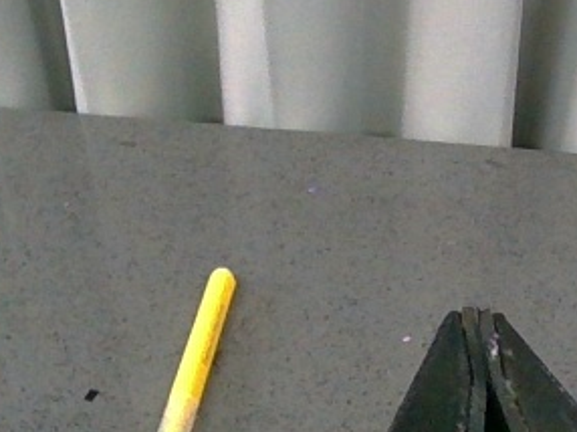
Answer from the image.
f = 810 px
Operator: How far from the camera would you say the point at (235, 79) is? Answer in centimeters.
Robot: Close to 64.6 centimeters.
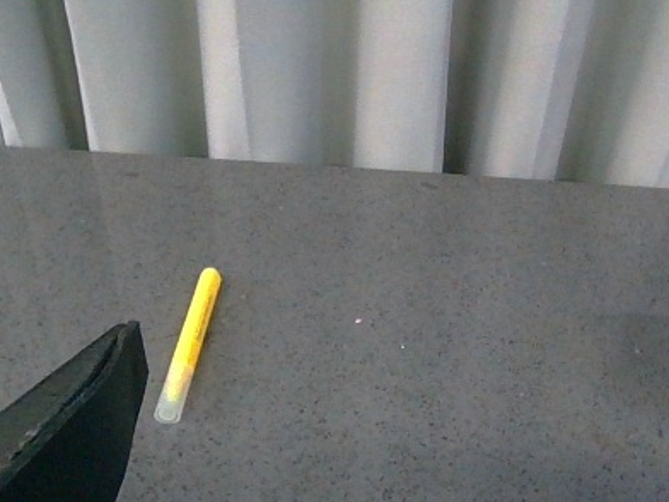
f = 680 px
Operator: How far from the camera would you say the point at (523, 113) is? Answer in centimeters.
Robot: Close to 63.2 centimeters.
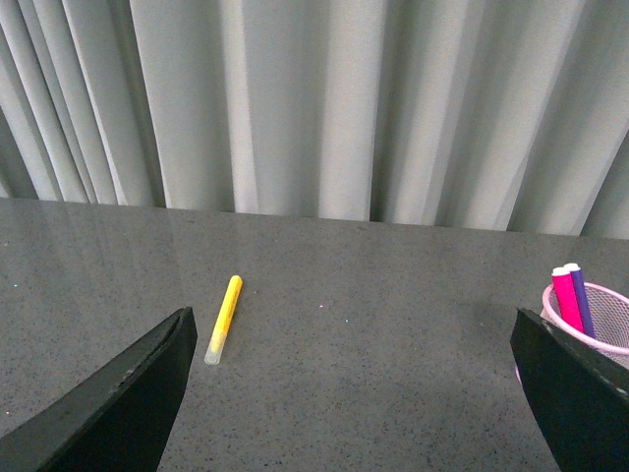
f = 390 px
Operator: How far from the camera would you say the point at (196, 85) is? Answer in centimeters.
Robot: Close to 58.2 centimeters.
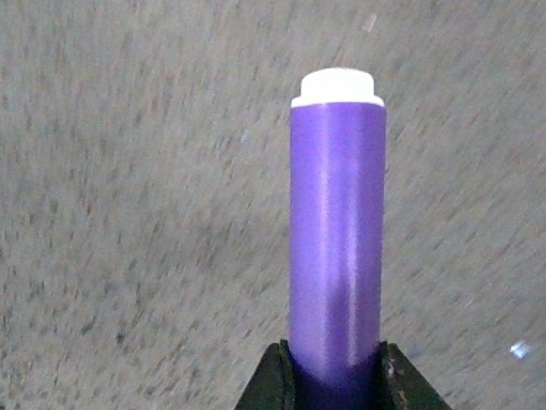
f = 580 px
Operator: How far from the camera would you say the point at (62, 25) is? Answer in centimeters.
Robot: Close to 22.3 centimeters.
